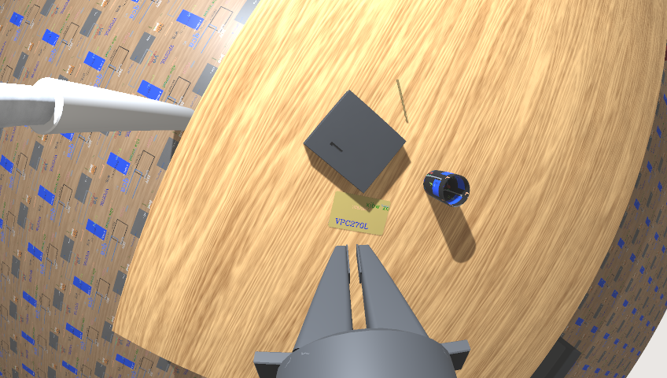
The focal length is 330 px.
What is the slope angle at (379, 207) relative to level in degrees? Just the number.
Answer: 0
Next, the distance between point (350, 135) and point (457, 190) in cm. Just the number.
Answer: 17.9
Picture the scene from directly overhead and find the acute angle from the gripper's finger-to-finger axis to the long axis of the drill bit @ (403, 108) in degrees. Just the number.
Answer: 78
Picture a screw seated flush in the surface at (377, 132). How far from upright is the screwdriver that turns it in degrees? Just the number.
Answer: 0
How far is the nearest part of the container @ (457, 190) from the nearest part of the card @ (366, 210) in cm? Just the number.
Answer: 5.8
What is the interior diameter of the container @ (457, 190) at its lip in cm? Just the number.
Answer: 4.2
